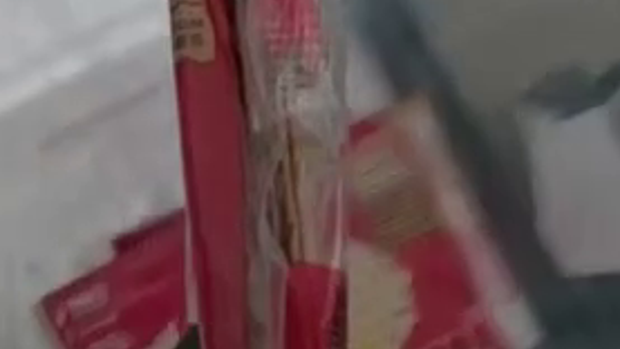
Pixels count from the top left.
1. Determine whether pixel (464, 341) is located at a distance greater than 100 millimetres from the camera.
Yes.
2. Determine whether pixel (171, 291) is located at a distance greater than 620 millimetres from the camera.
No.
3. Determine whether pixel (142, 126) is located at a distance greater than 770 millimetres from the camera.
No.
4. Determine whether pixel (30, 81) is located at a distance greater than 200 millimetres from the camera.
Yes.
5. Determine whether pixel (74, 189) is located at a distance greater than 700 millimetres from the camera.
No.
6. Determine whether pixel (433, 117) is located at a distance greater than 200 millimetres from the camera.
Yes.
